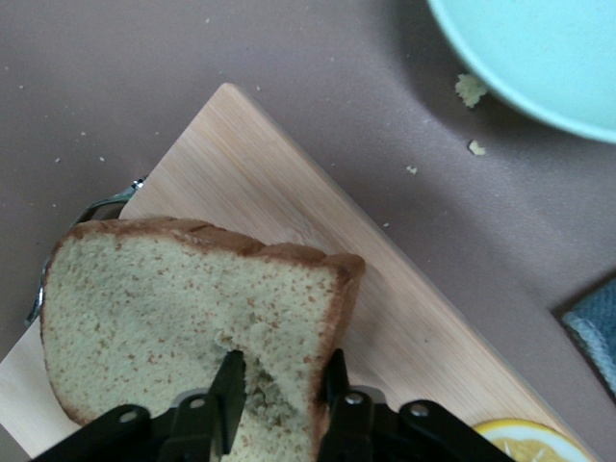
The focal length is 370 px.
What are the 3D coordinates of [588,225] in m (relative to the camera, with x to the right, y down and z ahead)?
(0.108, -0.003, 0.142)

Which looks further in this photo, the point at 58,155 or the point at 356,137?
the point at 58,155

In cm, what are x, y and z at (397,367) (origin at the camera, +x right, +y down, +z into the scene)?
(3.7, 5.8, 15.9)

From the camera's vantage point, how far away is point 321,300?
140mm

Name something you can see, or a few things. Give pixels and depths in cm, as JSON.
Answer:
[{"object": "slice", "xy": [172, 309], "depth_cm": 15.8}]

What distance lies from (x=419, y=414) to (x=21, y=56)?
0.803 ft

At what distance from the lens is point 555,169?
0.142 meters

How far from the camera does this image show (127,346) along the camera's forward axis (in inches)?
6.59

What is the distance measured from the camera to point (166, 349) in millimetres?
163

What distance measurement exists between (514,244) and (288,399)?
110 millimetres

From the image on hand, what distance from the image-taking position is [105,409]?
0.574ft

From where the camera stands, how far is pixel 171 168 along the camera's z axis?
6.60 inches

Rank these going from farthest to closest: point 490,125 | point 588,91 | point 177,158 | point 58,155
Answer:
point 58,155 > point 177,158 > point 490,125 > point 588,91

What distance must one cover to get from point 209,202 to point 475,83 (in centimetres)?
12.1

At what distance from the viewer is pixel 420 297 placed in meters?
0.153

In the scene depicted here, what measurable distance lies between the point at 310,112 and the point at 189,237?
74 millimetres

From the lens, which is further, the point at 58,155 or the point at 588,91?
the point at 58,155

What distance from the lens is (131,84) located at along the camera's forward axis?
0.179m
